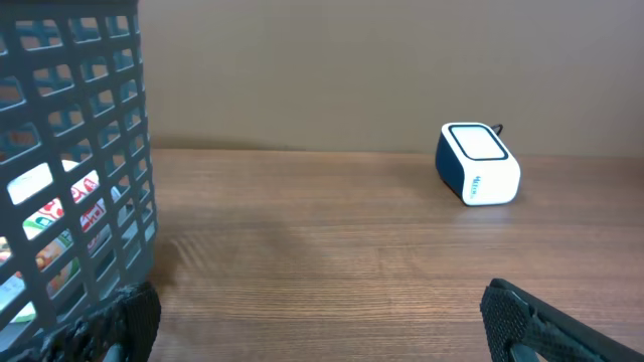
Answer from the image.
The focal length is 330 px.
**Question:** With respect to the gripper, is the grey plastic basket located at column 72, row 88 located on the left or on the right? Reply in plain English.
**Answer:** To center on the grey plastic basket located at column 72, row 88, the arm must translate left.

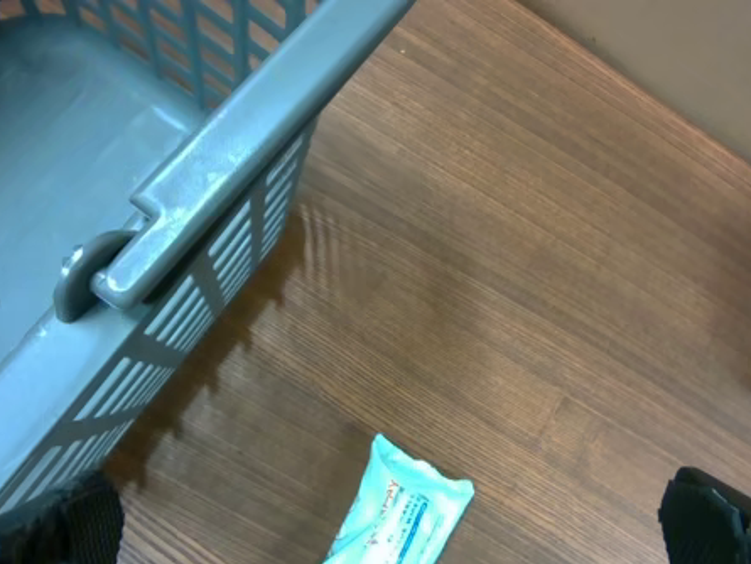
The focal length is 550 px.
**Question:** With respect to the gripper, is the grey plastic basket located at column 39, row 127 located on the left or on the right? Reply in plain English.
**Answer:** To center on the grey plastic basket located at column 39, row 127, the arm must translate left.

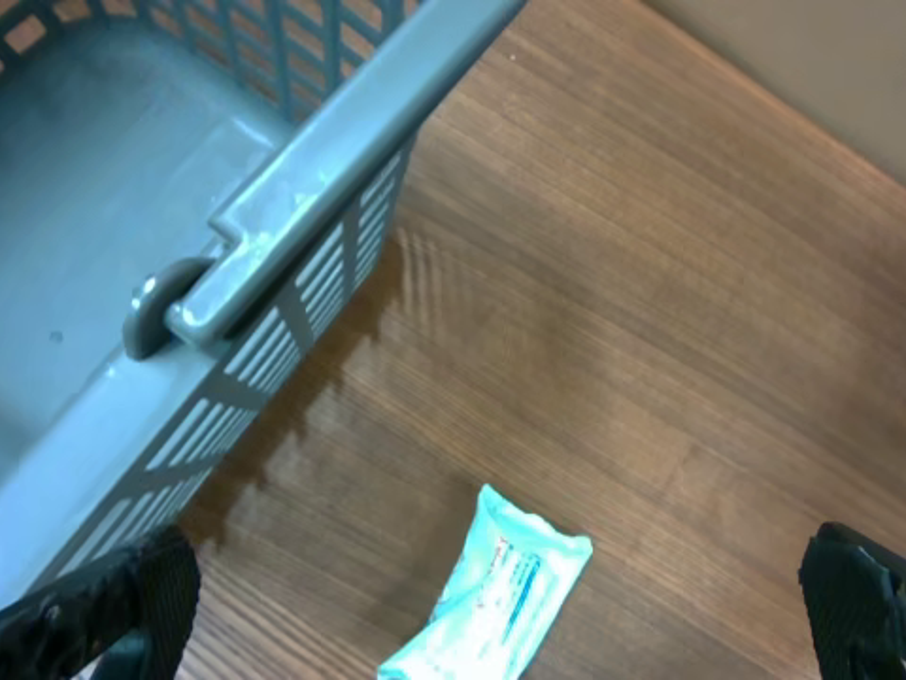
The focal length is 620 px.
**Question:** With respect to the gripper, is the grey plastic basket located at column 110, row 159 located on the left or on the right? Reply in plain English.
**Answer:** To center on the grey plastic basket located at column 110, row 159, the arm must translate left.

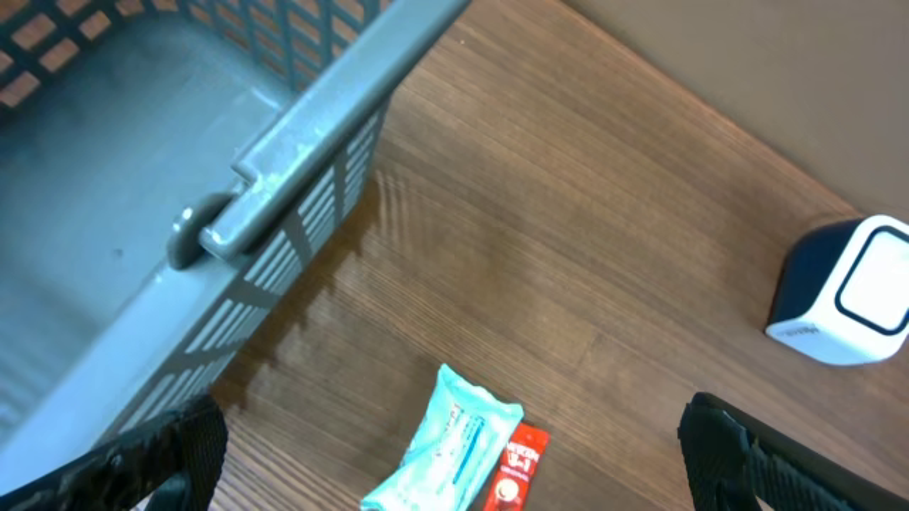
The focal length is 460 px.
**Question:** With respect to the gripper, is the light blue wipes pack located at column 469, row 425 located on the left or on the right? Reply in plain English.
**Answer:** To center on the light blue wipes pack located at column 469, row 425, the arm must translate right.

